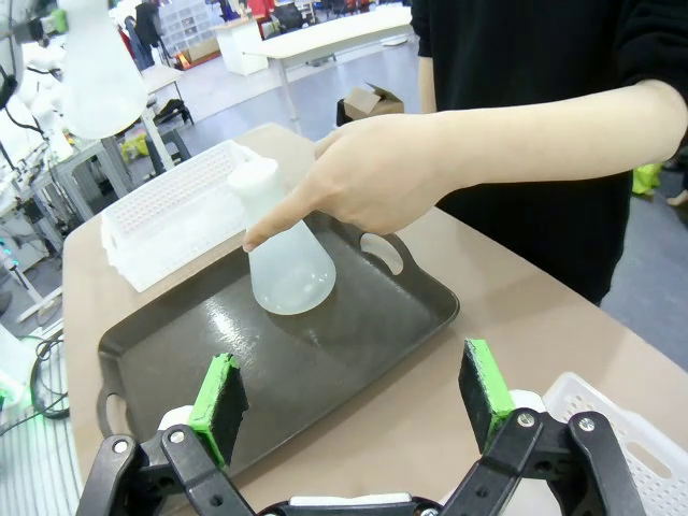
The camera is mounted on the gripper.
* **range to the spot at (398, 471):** 31.1 cm
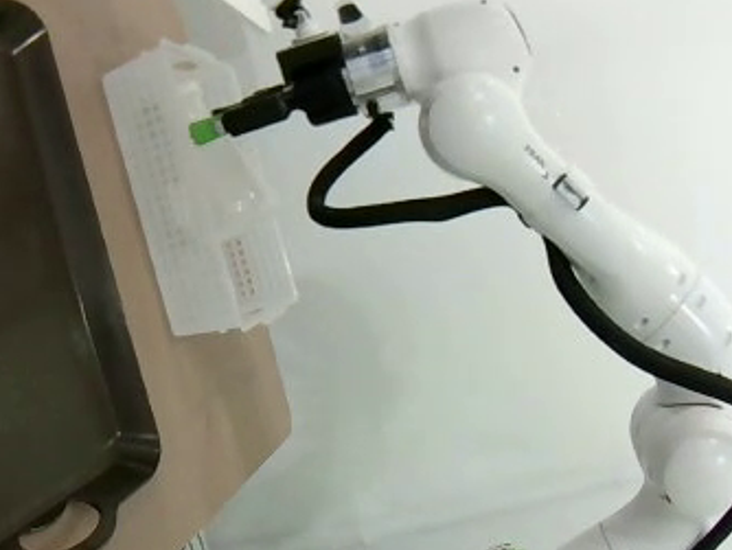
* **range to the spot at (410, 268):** 180.0 cm
